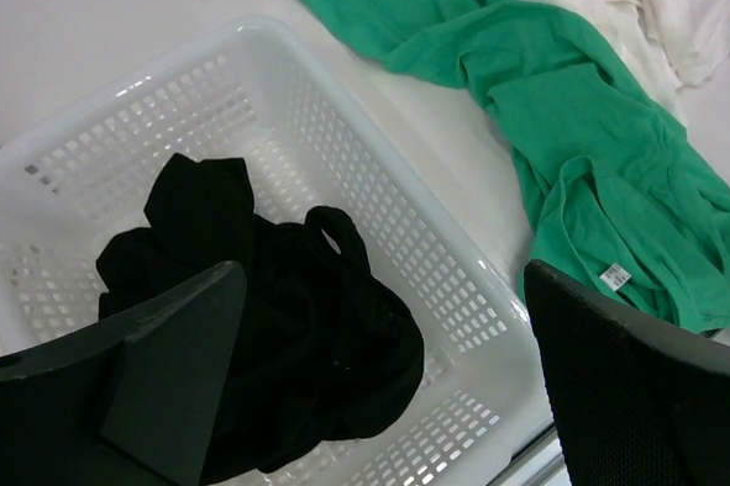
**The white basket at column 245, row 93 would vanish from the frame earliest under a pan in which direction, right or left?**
right

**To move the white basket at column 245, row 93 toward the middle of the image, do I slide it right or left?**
right

